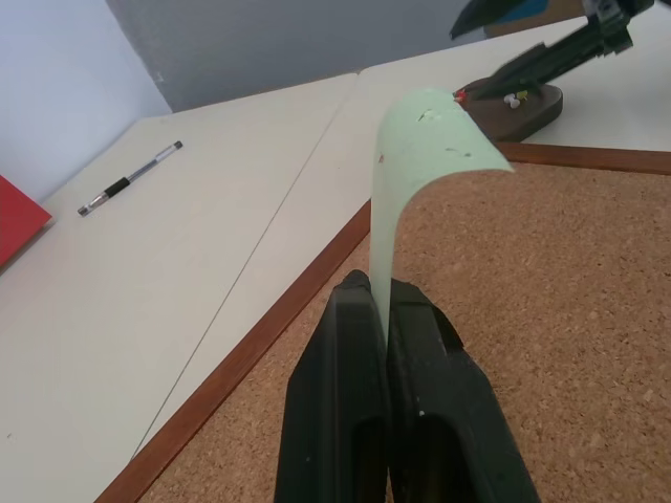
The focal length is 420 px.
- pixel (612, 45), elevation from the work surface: 6.0 cm
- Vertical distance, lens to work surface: 16.6 cm
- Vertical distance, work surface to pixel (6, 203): 4.4 cm
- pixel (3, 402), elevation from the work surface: 0.0 cm
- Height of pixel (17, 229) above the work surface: 2.0 cm
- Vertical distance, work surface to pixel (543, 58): 5.9 cm
